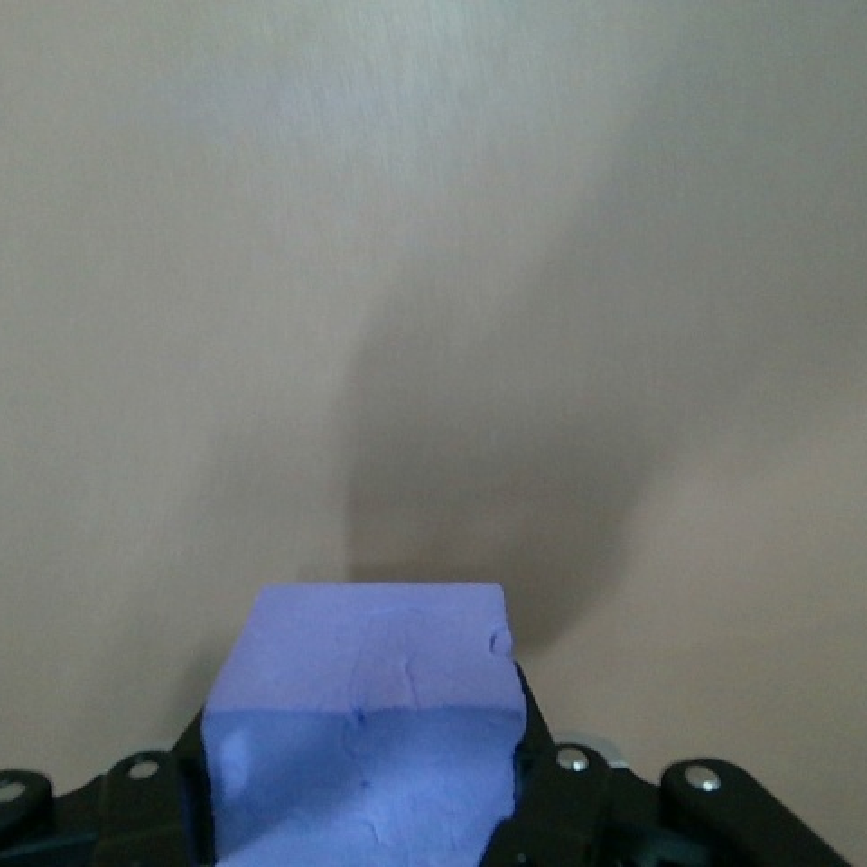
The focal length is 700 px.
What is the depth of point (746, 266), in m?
0.199
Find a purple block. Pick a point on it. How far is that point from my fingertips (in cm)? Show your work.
Where the fingertips would meet: at (375, 690), depth ≈ 16.4 cm
Purple block: at (363, 730), depth ≈ 11.6 cm
Forward = object depth - fingertip depth = 11.6 - 16.4 = -4.8 cm
Right of the fingertips ≈ 0.1 cm
Down from the fingertips ≈ -1.1 cm
Total distance = √(forward² + right² + down²) = √((-4.8)² + 0.1² + (-1.1)²) = 4.9 cm
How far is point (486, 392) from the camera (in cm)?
20.4
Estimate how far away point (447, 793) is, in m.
0.118
